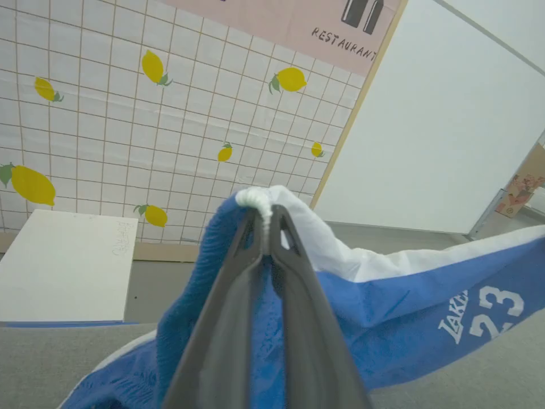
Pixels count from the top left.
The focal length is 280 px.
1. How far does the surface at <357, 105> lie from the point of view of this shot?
68.9 centimetres
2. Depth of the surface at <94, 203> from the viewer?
60.6 centimetres
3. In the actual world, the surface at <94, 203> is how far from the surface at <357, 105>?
67.1 centimetres
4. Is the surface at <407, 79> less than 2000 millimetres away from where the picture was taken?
Yes
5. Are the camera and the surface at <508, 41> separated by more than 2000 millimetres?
No
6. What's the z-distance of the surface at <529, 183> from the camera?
225.9 centimetres
